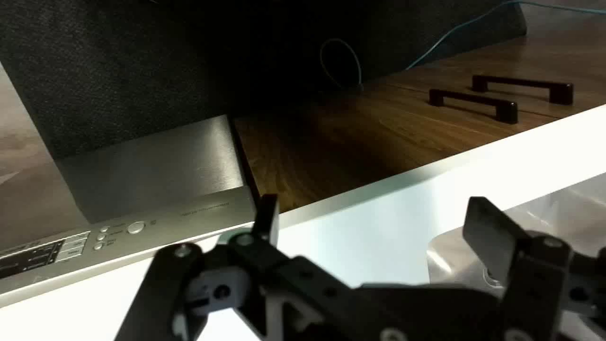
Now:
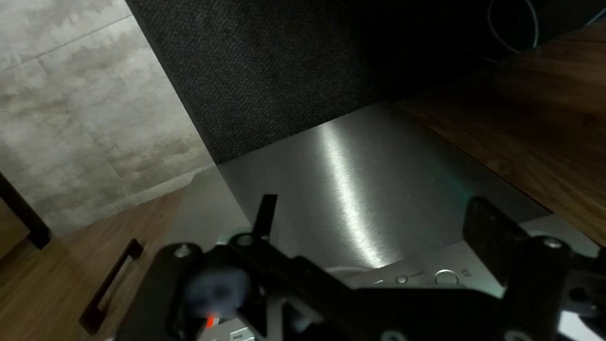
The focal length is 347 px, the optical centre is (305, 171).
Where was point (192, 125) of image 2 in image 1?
[30, 121]
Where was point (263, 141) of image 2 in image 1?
[109, 144]
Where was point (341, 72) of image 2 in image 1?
[190, 87]
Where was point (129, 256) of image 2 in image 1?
out of view
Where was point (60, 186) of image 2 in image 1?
out of view
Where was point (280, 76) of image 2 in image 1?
[128, 83]
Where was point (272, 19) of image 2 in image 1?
[122, 30]
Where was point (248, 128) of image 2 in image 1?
[93, 129]
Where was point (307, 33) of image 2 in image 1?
[157, 48]
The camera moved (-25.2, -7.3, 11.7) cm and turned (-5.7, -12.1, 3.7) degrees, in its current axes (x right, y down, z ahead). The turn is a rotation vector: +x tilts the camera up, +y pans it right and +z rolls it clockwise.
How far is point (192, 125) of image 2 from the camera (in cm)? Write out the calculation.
In image 1: (30, 121)
Lens distortion: small
With the camera's turn undone = (30, 121) rotated by (5.7, 12.1, -3.7) degrees = (127, 108)
Shift in x = 127 - 192 = -65 px
Pixels from centre = 127 - 305 = -178 px
Depth = (focal length × move right - pixels from centre × move ahead) / shift = (347 × (-25.2) - (-178) × 11.7) / (-65) = (-8744.4 - (-2082.6)) / (-65) = -6661.8 / (-65) = 102.5 cm
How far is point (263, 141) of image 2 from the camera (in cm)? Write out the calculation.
In image 1: (109, 144)
Lens distortion: small
With the camera's turn undone = (109, 144) rotated by (5.7, 12.1, -3.7) degrees = (193, 122)
Shift in x = 193 - 263 = -70 px
Pixels from centre = 193 - 305 = -112 px
Depth = (focal length × move right - pixels from centre × move ahead) / shift = (347 × (-25.2) - (-112) × 11.7) / (-70) = (-8744.4 - (-1310.4)) / (-70) = -7434 / (-70) = 106.2 cm
